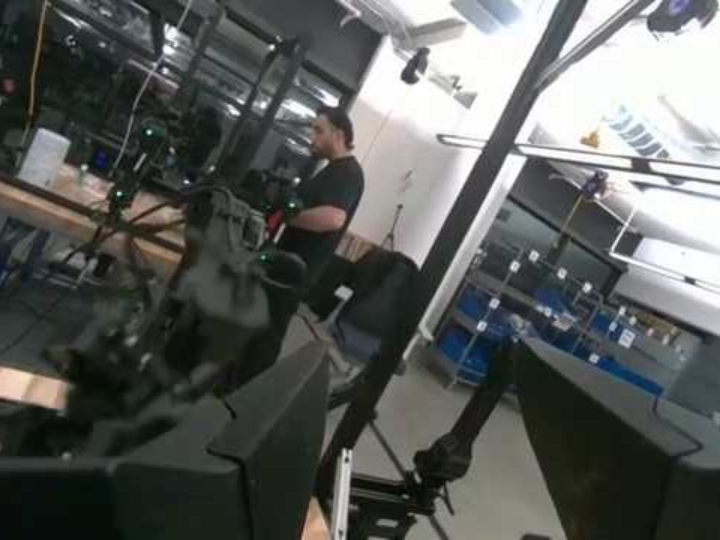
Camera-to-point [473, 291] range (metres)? ~4.84 meters
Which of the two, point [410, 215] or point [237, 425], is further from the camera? Point [410, 215]
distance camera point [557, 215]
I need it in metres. ~5.32 meters
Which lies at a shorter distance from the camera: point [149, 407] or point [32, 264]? Point [149, 407]
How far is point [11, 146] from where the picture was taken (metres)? ~3.54 meters
